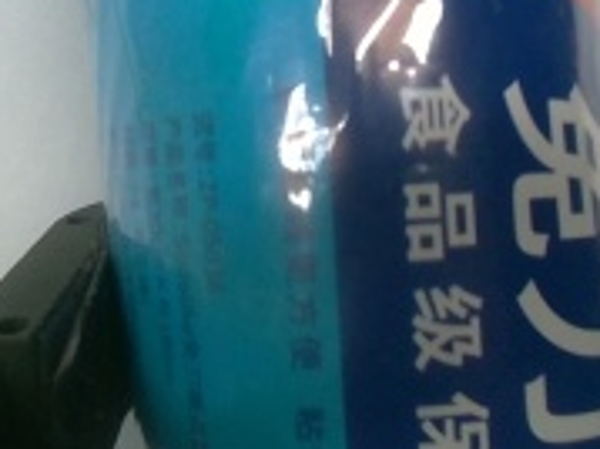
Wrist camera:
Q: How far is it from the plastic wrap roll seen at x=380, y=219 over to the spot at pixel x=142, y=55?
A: 2.7 centimeters.
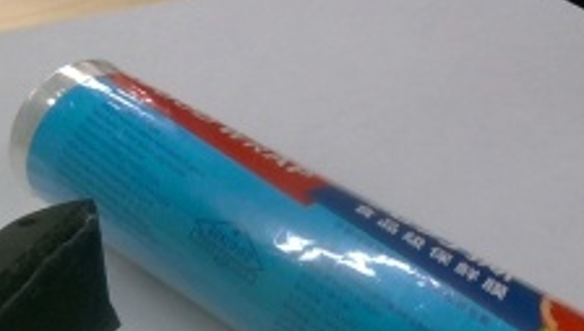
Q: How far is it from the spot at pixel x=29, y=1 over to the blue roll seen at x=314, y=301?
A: 33.8 centimeters.
